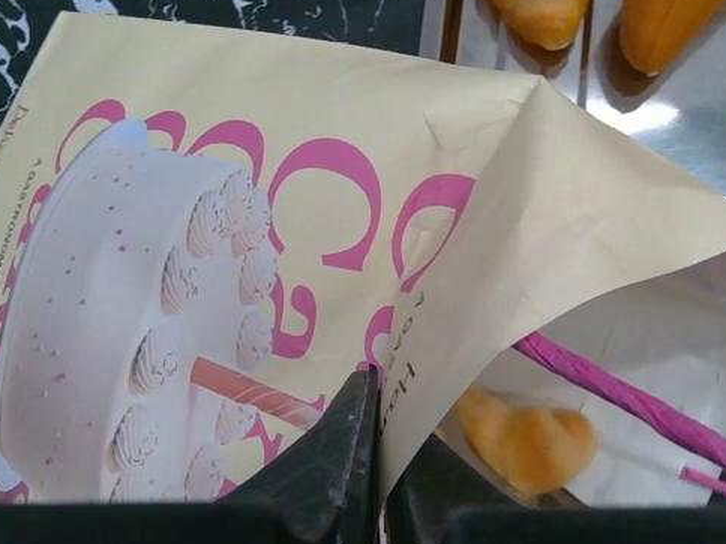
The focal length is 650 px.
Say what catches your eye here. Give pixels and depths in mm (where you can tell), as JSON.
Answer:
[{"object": "tray", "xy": [693, 122], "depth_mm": 326}, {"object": "bag", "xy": [138, 138]}]

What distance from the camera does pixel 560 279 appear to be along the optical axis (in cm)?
10.4

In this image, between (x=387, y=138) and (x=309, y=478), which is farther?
(x=387, y=138)

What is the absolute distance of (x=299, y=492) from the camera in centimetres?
8.2

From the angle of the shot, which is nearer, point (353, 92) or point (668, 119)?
point (353, 92)

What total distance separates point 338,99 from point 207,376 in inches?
3.19

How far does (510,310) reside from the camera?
10.3 cm

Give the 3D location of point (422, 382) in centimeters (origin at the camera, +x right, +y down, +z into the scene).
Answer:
(1.0, 1.9, 10.9)

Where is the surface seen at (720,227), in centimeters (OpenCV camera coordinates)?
(6.1, -0.8, 10.9)

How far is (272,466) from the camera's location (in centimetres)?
9.2

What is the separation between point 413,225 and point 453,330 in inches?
1.98

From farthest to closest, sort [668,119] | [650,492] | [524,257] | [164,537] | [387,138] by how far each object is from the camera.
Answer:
1. [668,119]
2. [650,492]
3. [387,138]
4. [524,257]
5. [164,537]

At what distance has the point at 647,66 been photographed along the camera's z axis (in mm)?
313

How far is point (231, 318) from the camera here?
173 mm

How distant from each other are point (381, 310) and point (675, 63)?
0.267 metres

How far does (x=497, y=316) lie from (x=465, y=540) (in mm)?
67

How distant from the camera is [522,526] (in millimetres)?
34

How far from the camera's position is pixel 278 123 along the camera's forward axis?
182 mm
